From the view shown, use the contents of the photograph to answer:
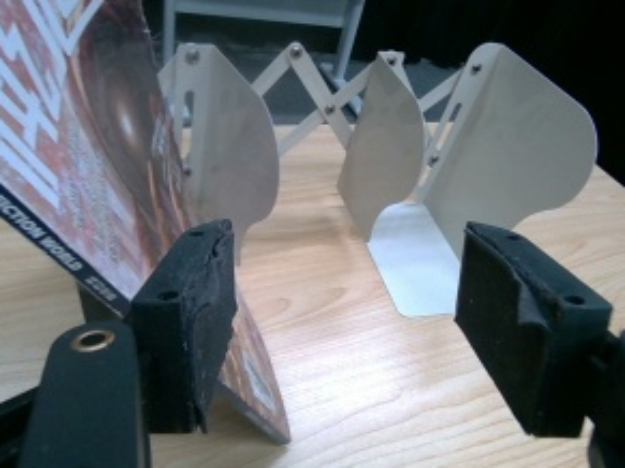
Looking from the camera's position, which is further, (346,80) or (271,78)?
(346,80)

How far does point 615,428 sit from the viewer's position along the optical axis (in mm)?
65

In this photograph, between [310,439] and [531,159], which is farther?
[531,159]

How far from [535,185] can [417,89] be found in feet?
6.41

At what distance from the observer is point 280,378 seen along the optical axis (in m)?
0.31

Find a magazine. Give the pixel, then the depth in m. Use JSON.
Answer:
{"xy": [31, 112], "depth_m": 0.128}

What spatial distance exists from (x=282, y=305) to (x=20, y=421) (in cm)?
29.3

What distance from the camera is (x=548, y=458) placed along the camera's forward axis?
1.027ft

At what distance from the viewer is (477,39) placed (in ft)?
7.74

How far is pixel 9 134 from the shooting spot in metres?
0.11

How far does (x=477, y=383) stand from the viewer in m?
0.34

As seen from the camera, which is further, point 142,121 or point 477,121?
point 477,121

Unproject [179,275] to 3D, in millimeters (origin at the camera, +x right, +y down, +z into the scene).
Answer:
(-22, 7, 77)

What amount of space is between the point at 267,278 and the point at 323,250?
6.1 centimetres

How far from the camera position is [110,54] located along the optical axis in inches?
8.39

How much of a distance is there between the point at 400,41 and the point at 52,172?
7.732 ft

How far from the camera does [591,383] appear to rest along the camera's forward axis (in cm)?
7.1

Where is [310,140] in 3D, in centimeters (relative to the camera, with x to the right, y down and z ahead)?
(-0.3, -10.5, 52.3)
